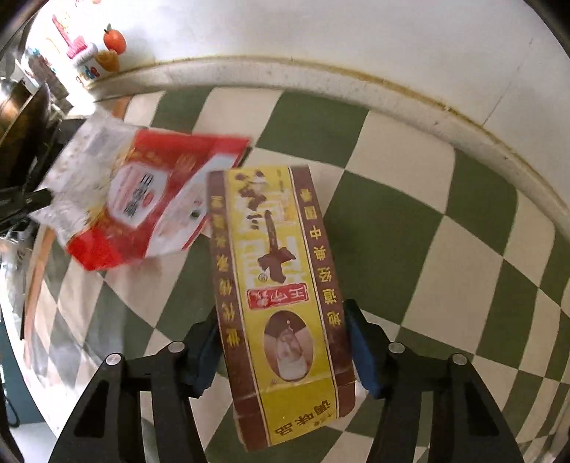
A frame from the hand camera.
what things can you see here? a carton, a shiny packet, a checked surface, gripper fingers
The checkered table at 416,260: how much farther than the surface at 250,415? about 5.6 centimetres
Depth-wise, the yellow-and-brown carton at 280,289 or the green-and-white checked cloth at 416,223: which comes first? the yellow-and-brown carton
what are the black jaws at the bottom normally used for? gripping and picking things up
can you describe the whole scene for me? two black gripper fingers reach in from the bottom, on either side of a yellow and brown carton. it's on a green and off-white checked surface, with a shiny red and silver packet to the left. a pale wall or rim curves along the top, and there's some blurry clutter in the left corner.
